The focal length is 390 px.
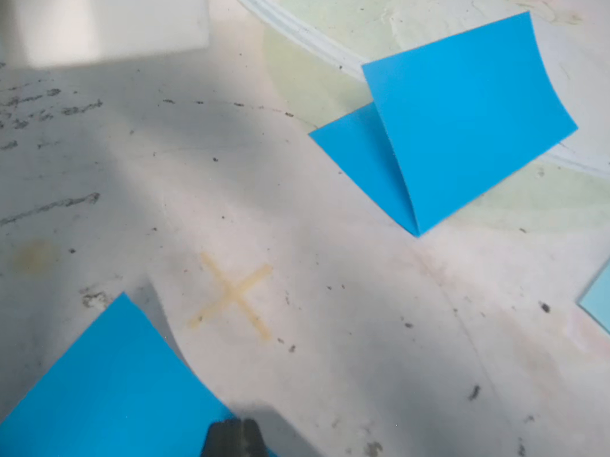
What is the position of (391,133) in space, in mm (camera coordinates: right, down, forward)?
(29, -31, 144)

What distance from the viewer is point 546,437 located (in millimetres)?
128

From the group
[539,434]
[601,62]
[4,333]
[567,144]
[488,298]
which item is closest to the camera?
[4,333]

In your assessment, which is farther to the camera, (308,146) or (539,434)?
(308,146)

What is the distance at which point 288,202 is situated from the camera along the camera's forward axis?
14.7cm

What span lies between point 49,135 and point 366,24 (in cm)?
18.0

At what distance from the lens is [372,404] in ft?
0.38

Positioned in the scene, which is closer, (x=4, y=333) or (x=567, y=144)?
(x=4, y=333)

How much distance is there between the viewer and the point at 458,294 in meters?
0.15

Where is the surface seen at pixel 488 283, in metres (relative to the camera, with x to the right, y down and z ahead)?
(0.061, 0.017, 0.152)

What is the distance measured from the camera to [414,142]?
0.493 ft

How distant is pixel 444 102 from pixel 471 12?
0.14m

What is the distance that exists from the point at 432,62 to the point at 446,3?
0.431 feet

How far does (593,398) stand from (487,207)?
0.07m

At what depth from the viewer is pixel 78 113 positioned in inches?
5.61

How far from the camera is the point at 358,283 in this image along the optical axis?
13.7 cm

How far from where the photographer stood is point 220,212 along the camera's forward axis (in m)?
0.14

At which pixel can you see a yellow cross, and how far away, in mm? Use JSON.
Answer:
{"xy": [232, 297], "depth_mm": 121}

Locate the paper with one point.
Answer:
(109, 425)
